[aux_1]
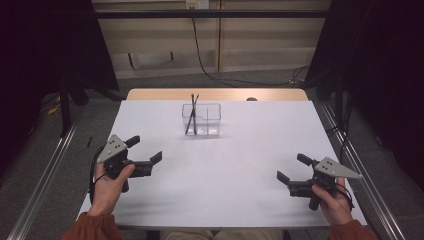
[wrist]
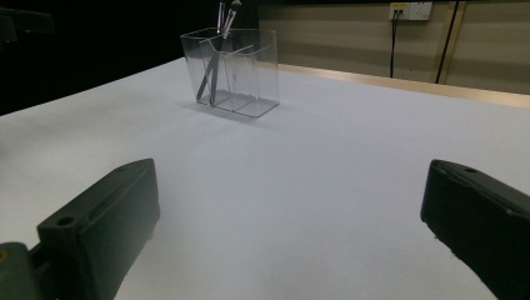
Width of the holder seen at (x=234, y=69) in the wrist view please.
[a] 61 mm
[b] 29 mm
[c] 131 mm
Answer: c
